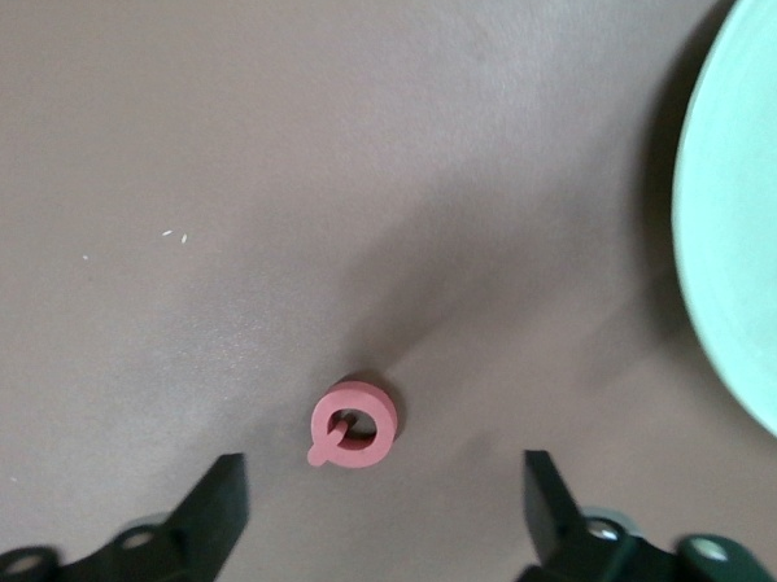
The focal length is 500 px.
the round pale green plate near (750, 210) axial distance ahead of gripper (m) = 0.010
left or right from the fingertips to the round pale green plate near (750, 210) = right
